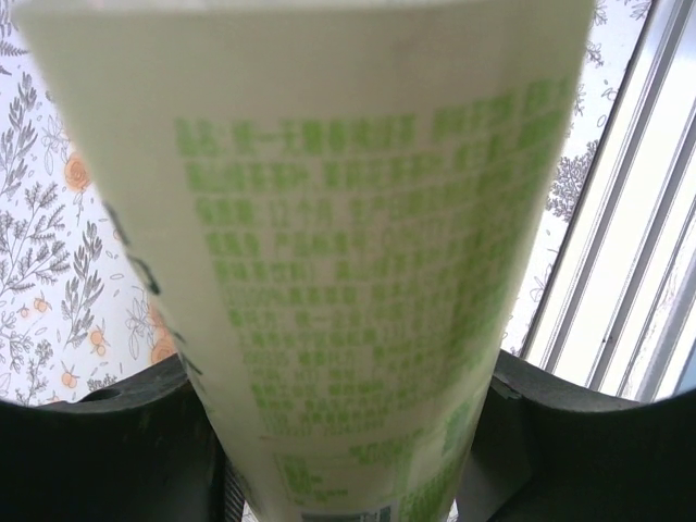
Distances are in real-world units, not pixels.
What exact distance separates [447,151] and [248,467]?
7.2cm

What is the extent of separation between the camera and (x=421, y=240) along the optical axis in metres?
0.053

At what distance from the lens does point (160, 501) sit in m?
0.068

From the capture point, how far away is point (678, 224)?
0.262 m

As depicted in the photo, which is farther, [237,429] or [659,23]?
[659,23]

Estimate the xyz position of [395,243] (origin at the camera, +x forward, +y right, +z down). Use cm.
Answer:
(5.2, 0.6, -0.2)

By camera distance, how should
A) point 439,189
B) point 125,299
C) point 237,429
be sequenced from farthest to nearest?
1. point 125,299
2. point 237,429
3. point 439,189

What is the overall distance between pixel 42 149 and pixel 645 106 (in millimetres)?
457

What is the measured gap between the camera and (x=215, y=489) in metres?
0.092

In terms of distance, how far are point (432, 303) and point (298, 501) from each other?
0.174 ft

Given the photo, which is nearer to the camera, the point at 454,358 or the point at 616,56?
the point at 454,358

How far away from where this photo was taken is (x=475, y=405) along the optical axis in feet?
0.265

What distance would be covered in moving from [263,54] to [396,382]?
0.157 ft

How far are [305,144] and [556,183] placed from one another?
0.275 meters

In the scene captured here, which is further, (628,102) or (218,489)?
(628,102)

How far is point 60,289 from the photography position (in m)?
0.361

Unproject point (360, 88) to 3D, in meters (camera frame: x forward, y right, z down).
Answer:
(0.042, 0.002, -0.017)

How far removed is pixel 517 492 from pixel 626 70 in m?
0.290

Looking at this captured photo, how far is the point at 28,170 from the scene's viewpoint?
14.34 inches

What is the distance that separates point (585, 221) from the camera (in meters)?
0.273

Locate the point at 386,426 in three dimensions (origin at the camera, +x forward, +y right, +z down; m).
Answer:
(0.070, 0.007, 0.027)

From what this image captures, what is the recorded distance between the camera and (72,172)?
0.355 meters

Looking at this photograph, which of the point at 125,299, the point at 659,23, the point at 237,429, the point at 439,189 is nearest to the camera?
the point at 439,189
